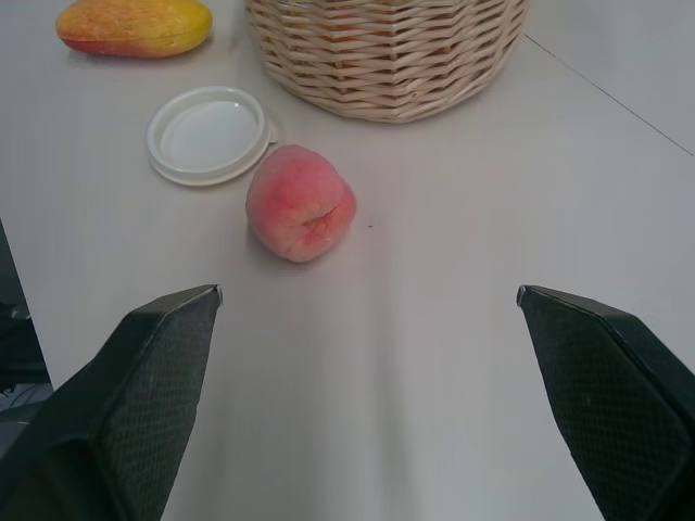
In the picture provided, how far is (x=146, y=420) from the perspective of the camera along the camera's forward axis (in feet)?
0.210

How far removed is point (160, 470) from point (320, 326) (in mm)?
164

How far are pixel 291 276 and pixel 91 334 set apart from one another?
11.5 cm

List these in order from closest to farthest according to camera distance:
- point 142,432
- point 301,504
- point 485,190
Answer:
point 142,432, point 301,504, point 485,190

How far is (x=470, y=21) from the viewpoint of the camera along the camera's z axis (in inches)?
9.51

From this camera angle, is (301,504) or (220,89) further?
(220,89)

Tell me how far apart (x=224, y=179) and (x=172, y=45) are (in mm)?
134

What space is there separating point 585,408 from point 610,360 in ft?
0.039

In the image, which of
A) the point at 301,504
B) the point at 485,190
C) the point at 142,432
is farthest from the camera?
the point at 485,190

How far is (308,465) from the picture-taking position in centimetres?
19.8

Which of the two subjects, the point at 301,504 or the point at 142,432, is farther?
the point at 301,504

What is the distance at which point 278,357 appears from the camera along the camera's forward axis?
0.224 m

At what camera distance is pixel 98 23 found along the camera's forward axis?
32.2cm

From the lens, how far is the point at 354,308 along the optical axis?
0.772ft

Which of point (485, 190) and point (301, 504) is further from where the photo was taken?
point (485, 190)

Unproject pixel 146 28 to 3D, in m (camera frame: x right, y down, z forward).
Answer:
(-0.148, -0.175, 0.321)

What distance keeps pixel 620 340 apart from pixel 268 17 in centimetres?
27.6

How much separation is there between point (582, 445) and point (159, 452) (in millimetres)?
73

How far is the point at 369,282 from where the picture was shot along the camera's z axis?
0.794ft

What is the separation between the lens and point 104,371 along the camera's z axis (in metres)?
0.061

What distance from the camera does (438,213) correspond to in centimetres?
26.2

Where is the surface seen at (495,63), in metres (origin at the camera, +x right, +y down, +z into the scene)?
(0.101, -0.129, 0.279)

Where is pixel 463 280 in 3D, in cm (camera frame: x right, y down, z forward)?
(6.8, 1.2, 23.9)
